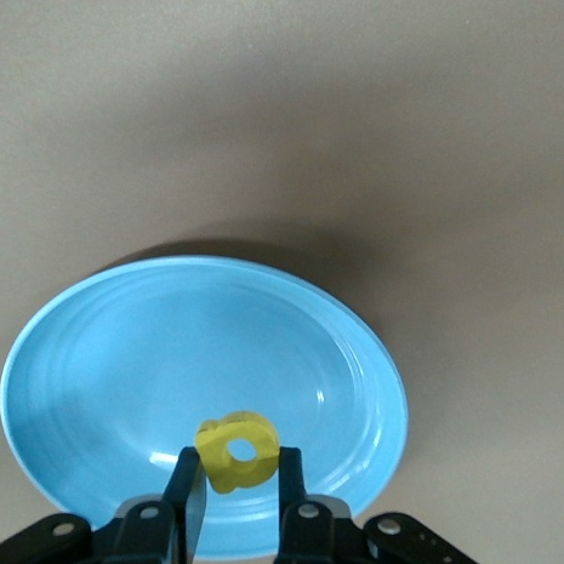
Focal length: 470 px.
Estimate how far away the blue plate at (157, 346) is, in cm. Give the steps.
Physical size ≈ 18.4 cm
Edges: (0, 398), (398, 378)
Size in pixels = √((398 − 0)² + (398 − 378)²) = 399 px
Distance from the camera = focal length × physical size / size in pixels = 470 × 18.4 / 399 = 21.7 cm
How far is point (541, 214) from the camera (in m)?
0.207
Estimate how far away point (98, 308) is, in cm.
21.3
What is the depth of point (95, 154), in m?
0.192
